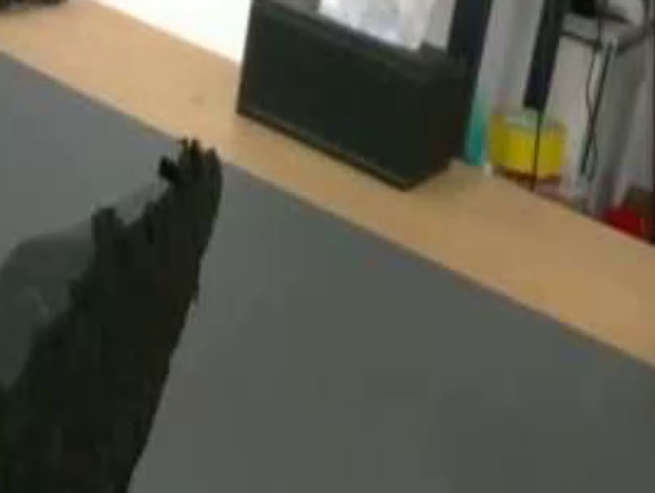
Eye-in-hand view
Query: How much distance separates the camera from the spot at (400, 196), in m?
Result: 0.748 m
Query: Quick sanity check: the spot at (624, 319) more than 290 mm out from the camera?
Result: yes
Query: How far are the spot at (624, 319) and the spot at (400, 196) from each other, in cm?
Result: 22.7 cm
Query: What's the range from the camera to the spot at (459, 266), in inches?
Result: 25.6 in
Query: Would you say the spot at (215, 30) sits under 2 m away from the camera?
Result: yes
